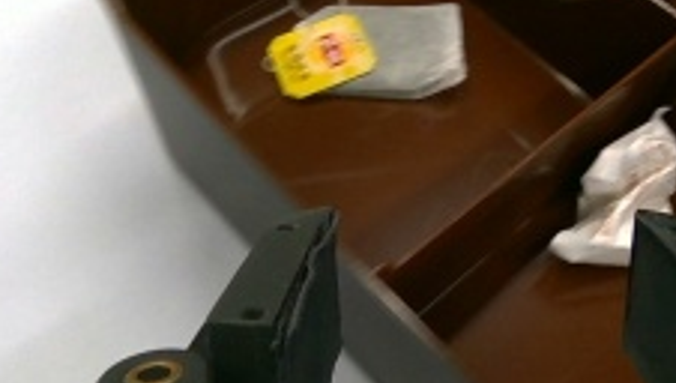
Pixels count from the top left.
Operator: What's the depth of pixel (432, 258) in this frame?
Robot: Around 5.9 inches.
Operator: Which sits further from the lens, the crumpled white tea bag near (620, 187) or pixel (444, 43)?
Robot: Farther: pixel (444, 43)
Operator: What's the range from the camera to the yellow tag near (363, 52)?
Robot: Its depth is about 8.7 inches.
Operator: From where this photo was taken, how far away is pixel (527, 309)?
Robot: It's about 7.1 inches away.
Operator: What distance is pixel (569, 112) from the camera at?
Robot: I'd estimate 8.6 inches.
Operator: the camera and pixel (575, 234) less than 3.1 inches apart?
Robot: no
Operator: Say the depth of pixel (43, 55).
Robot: It's roughly 9.4 inches from the lens.
